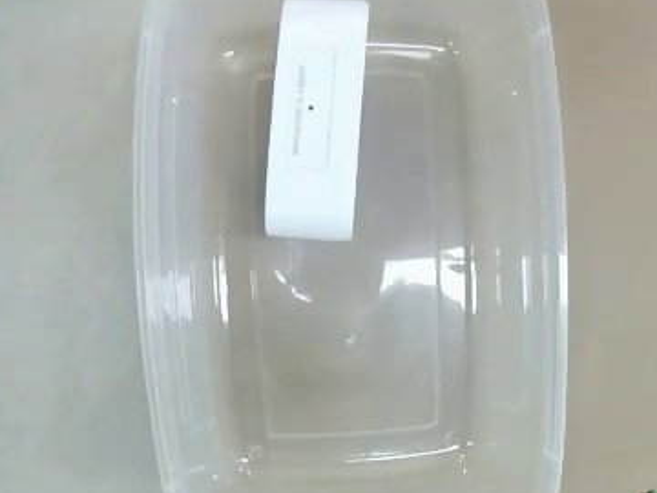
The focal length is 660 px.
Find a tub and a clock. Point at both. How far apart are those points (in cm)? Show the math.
Tub: at (542, 256), depth ≈ 33.8 cm
Clock: at (316, 117), depth ≈ 32.7 cm
Difference across the image ≈ 13.8 cm
Depth difference = 33.8 - 32.7 = 1.1 cm
Distance = sqrt(difference across the image^2 + depth difference^2) = sqrt(13.8^2 + 1.1^2) = 13.8 cm
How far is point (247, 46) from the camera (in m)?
0.381
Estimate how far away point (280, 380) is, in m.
0.416
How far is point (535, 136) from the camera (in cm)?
33.9
